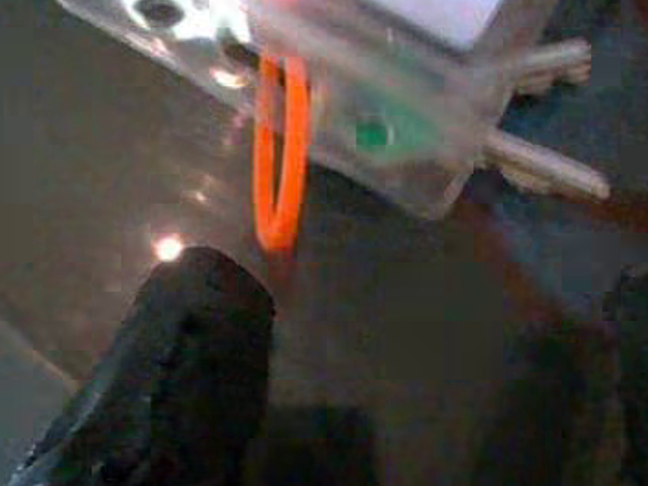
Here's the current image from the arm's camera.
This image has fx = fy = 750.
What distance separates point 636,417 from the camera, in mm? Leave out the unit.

86

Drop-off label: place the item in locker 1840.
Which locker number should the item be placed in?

Locker 1840

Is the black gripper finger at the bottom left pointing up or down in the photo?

Pointing up

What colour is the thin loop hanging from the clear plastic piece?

Bright orange

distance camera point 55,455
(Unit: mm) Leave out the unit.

65

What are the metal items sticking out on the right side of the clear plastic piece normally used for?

They look like keys, which are used to open locks.

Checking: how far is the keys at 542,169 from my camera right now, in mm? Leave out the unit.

130

